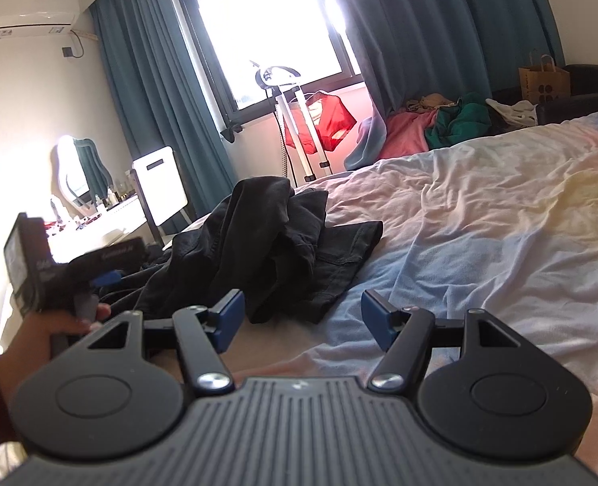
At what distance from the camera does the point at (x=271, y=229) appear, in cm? 38.9 centimeters.
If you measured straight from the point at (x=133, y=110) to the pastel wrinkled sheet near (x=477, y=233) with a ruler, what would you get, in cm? 229.3 centimeters.
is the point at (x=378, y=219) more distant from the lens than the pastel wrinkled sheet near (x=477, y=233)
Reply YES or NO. YES.
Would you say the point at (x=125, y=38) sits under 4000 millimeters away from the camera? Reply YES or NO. YES.
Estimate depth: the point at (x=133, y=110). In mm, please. 1819 millimeters.
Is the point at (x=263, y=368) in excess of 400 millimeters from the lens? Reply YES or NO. NO.
